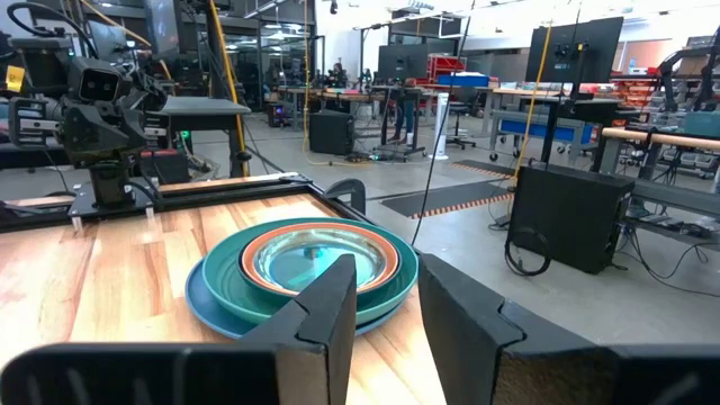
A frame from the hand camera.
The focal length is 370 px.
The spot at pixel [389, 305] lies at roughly 0.4 m from the camera.
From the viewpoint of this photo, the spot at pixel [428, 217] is 2.9 m away.
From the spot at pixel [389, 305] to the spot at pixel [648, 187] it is 2.4 m.
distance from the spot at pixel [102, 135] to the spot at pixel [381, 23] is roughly 5.5 m
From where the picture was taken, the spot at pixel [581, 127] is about 3.7 m away.
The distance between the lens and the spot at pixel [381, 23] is 5.3 m.
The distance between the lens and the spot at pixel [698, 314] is 1.8 m.
